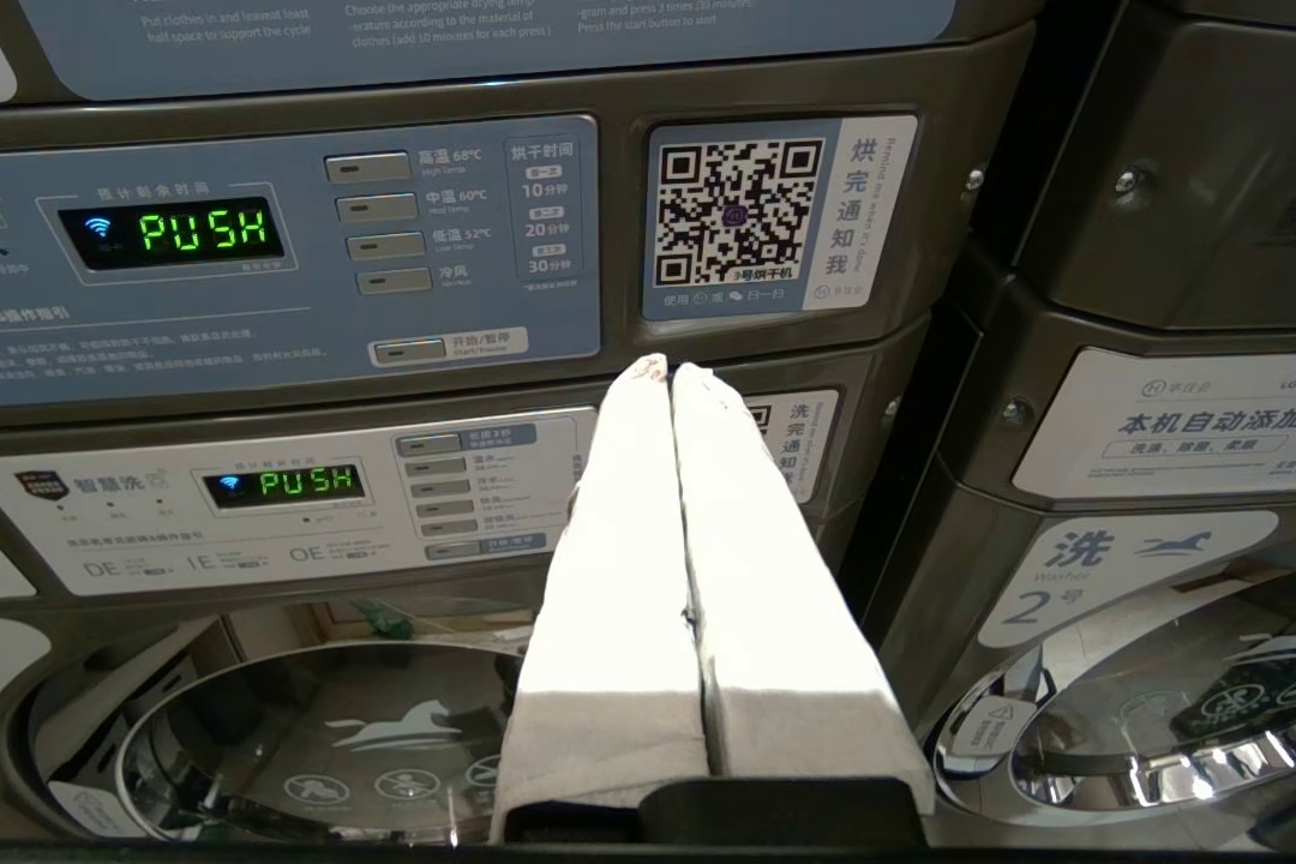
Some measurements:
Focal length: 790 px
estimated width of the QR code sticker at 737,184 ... 6.4 cm
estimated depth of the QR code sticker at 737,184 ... 30.4 cm
